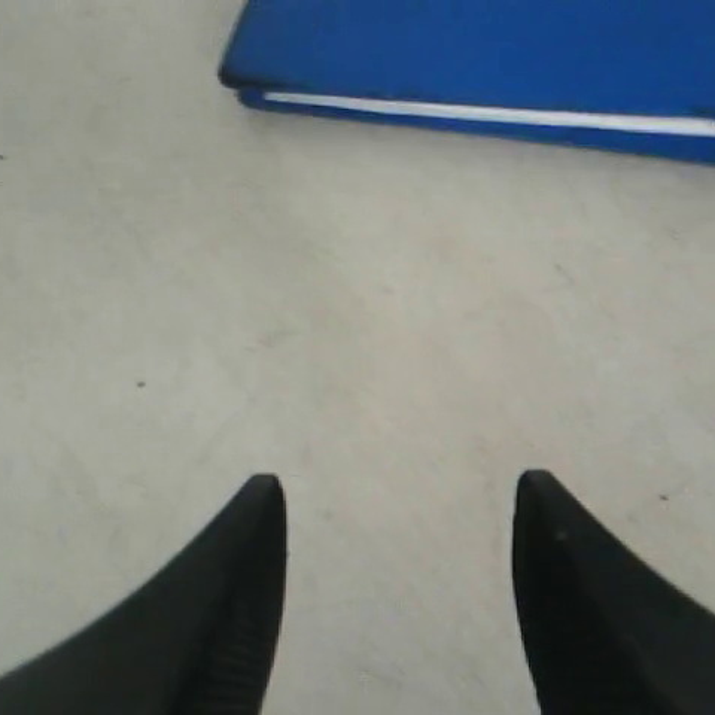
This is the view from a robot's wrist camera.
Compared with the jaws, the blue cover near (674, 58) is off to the right.
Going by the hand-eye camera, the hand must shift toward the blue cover up.
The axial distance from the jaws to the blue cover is 7.4 centimetres.
